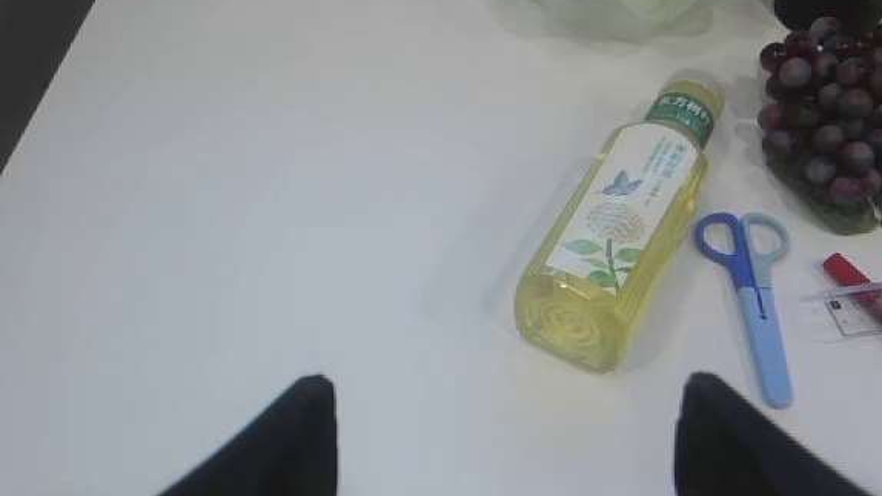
Operator: Which side, left or right, should the arm veer to avoid clipping the blue scissors?
Robot: Left.
Operator: If the gripper moved right, as seen from its wrist camera, would that carry it toward the bottle seen at (620, 240)?
Robot: Yes.
